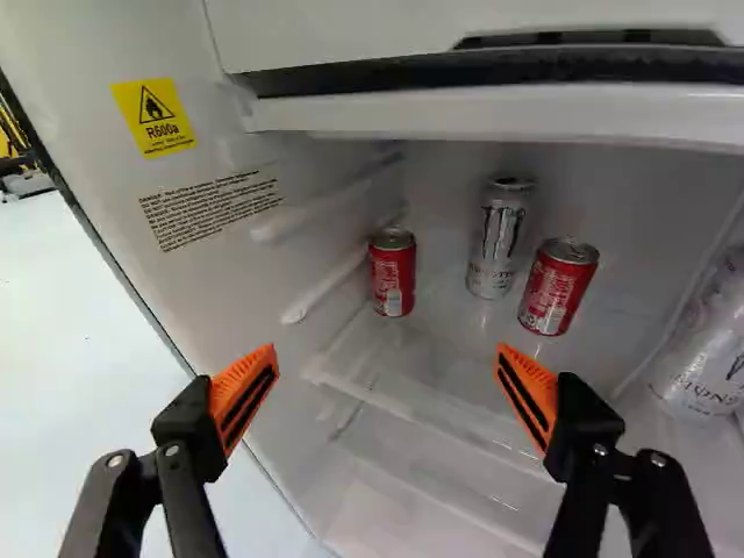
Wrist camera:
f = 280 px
### Which sits further from the lens, the yellow label or the taller silver can @ (499,240)?
the taller silver can

### Hey, how wide's the small red can @ (394,272)? (in m)
0.054 m

### What is the longest dimension of the small red can @ (394,272)? (in m)
0.111 m

### How far is the small red can @ (394,272) from where the picture was taken? (in m)
0.321 m

